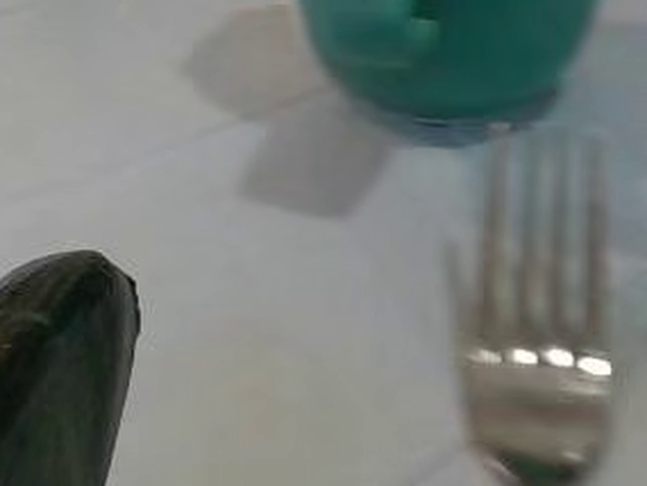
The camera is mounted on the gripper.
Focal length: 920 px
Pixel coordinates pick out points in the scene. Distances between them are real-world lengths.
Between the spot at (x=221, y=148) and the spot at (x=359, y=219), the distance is 4.3 cm.
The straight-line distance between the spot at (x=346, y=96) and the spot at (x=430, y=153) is 3.3 cm.
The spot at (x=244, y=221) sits 19.4 cm from the camera.
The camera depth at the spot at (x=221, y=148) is 21.6 cm.
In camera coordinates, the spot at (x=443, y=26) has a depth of 18.3 cm.
